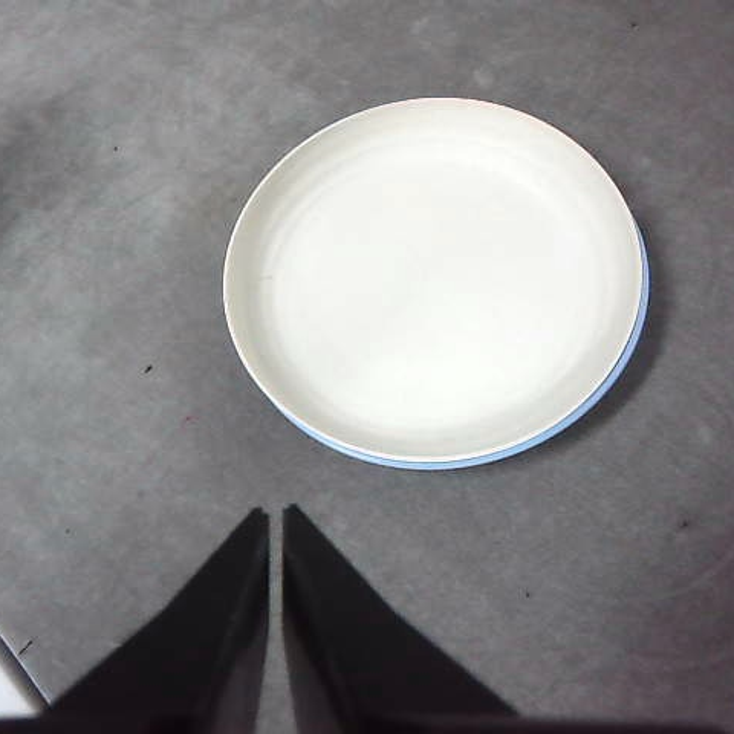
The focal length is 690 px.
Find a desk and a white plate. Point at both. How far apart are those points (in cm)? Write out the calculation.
Desk: pixel (17, 308), depth ~ 44.9 cm
White plate: pixel (435, 276), depth ~ 36.7 cm
Offset across the image ~ 25.2 cm
Depth offset = 44.9 - 36.7 = 8.2 cm
Distance = sqrt(offset across the image**2 + depth offset**2) = sqrt(25.2**2 + 8.2**2) = 26.5 cm
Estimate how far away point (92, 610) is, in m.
0.35
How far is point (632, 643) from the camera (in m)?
0.28
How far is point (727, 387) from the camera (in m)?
0.31
